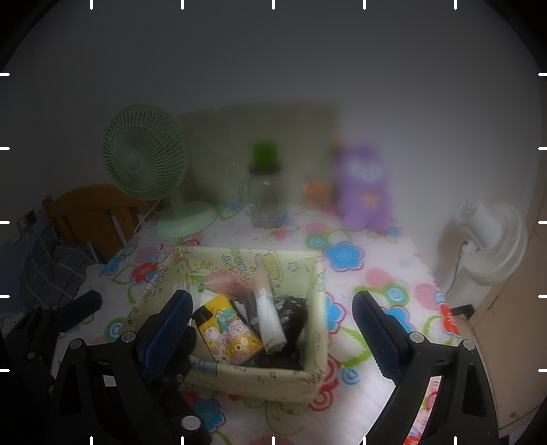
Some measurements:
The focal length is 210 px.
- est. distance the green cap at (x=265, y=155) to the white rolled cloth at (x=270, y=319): 0.322 meters
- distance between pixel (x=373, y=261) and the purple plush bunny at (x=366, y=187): 0.166 meters
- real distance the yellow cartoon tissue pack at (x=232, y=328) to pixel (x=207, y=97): 0.539 meters
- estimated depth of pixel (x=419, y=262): 0.345 meters
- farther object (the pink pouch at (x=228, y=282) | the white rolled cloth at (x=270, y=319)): The pink pouch
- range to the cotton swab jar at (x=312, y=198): 0.497 meters
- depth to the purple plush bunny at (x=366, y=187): 0.425 meters
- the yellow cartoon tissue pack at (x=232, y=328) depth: 0.187 meters
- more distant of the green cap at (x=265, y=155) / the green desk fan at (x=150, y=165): The green cap
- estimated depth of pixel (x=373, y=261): 0.363 meters
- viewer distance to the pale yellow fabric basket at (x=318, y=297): 0.191 meters
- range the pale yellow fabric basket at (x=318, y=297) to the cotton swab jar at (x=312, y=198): 0.344 meters
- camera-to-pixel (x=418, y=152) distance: 0.462 meters
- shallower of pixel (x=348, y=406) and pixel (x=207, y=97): Pixel (x=348, y=406)
